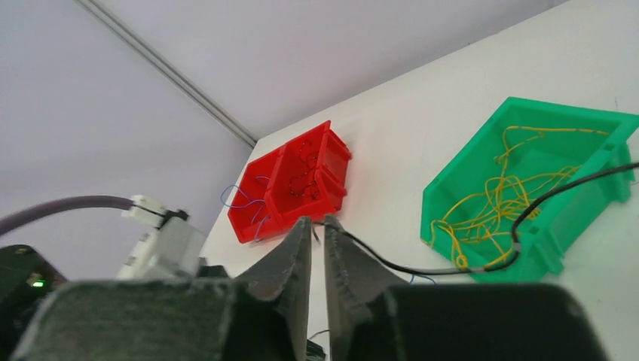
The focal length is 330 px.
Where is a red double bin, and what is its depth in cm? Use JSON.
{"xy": [291, 183], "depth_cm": 62.6}
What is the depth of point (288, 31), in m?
0.718
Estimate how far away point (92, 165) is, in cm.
73.6
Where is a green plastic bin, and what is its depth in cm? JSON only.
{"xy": [573, 144], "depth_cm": 32.3}
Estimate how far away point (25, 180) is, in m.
0.646
